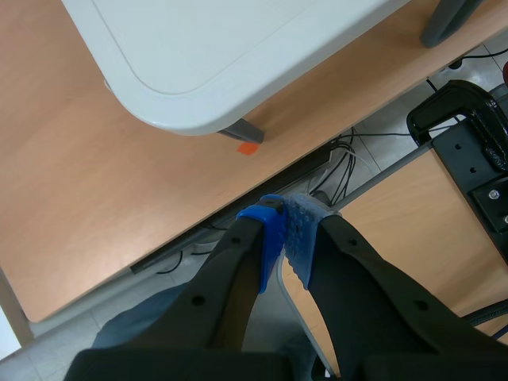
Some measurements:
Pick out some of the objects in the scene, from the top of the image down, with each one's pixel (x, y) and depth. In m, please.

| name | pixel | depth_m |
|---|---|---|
| white plastic step stool | [180, 67] | 0.194 |
| orange sticky note | [248, 148] | 0.418 |
| black metal clamp | [474, 152] | 0.338 |

